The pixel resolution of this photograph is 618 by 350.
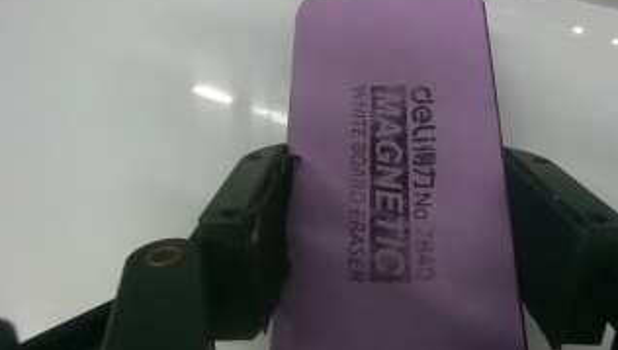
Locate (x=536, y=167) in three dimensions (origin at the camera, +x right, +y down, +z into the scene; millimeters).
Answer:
(43, -1, 77)

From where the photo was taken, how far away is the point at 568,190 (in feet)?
0.226

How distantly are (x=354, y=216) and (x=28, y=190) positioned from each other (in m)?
0.115

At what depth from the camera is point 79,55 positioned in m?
0.159

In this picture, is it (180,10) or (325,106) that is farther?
(180,10)

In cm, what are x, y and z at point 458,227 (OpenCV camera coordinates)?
(2.8, 1.0, 7.8)

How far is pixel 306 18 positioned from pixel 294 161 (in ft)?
0.116

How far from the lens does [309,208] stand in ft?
0.282

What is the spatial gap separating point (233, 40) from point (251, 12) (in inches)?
0.50

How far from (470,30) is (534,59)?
5.7 centimetres

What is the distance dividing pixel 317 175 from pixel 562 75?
9.4 cm

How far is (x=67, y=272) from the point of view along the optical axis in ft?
0.435

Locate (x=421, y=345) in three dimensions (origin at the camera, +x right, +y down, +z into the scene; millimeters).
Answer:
(20, 30, 74)

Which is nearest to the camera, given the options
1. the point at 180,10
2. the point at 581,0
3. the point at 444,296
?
the point at 444,296

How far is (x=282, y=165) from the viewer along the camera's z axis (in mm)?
86

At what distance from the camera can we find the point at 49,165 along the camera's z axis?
5.74 inches

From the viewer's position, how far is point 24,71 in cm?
16.1

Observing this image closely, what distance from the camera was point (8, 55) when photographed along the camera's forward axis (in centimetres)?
16.4

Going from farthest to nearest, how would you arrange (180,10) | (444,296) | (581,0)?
(180,10), (581,0), (444,296)

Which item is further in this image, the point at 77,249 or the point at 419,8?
the point at 77,249

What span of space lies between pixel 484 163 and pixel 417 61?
26mm

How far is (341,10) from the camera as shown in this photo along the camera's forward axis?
97mm

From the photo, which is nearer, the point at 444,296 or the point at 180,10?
the point at 444,296
